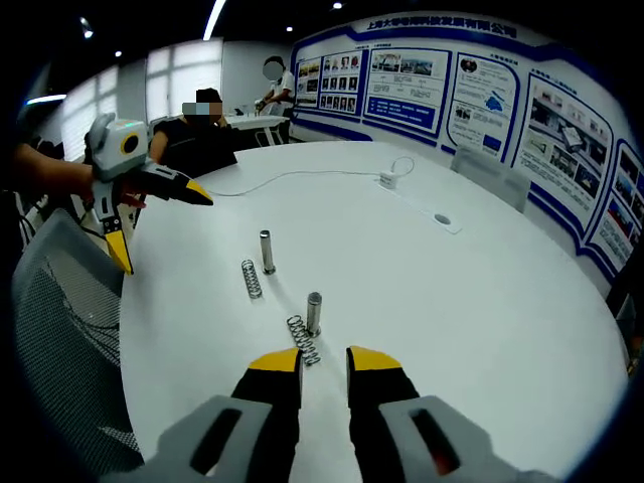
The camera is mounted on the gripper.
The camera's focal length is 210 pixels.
Estimate the depth separation of the spot at (336, 148) relative to the spot at (407, 169).
11.9 centimetres

Depth estimate for the spot at (265, 117), please.
200.3 centimetres

From this vantage point, how far off is the spot at (243, 79)?
300.1 centimetres

What is the depth value of the spot at (345, 67)?
228.7 centimetres

Roughly how far is the spot at (243, 79) from the spot at (195, 224) in the actual scene?
452.5 centimetres

If I drew a straight line from the spot at (400, 198) to the spot at (265, 117), how long would it be?
223.8 centimetres

Estimate the camera's range to the spot at (195, 224).
32.3 centimetres

How far from the camera would you say the spot at (400, 198) is?
46.8 centimetres

